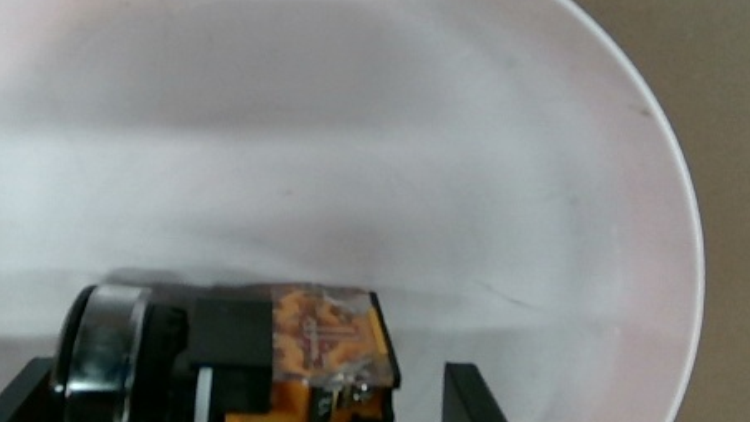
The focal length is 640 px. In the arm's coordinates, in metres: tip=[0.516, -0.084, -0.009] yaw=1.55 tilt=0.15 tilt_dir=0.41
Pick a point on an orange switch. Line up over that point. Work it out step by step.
Orange switch: pixel (251, 382)
Going straight down, the gripper lands at: (260, 377)
Offset right in the image ≈ -0.001 m
Offset up in the image ≈ 0.025 m
Image right, in the arm's axes = (cos(yaw), sin(yaw)) = (cos(1.55), sin(1.55)) = (0.021, 1.000)
Image up, in the arm's axes = (-sin(yaw), cos(yaw)) = (-1.000, 0.021)
Move = offset right · image right + offset up · image up = -0.001 · (0.021, 1.000) + 0.025 · (-1.000, 0.021) = (-0.025, 0.000) m
Goal = tip + move = (0.516, -0.084) + (-0.025, 0.000) = (0.491, -0.084) m
Distance to move = √((-0.025)² + 0.000²) = 0.025 m
Lined up to begin with (within 0.02 m)? 0.025 ≥ 0.02, so no
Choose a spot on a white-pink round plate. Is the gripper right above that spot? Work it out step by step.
White-pink round plate: pixel (264, 77)
Going straight down, the gripper lands at: (260, 377)
Offset right in the image ≈ 0.003 m
Offset up in the image ≈ 0.078 m
Image right, in the arm's axes = (cos(yaw), sin(yaw)) = (cos(1.55), sin(1.55)) = (0.021, 1.000)
Image up, in the arm's axes = (-sin(yaw), cos(yaw)) = (-1.000, 0.021)
Move = offset right · image right + offset up · image up = 0.003 · (0.021, 1.000) + 0.078 · (-1.000, 0.021) = (-0.078, 0.005) m
Goal = tip + move = (0.516, -0.084) + (-0.078, 0.005) = (0.438, -0.079) m
Distance to move = √((-0.078)² + 0.005²) = 0.078 m
Lined up (within 0.02 m)? 0.078 ≥ 0.02, so no
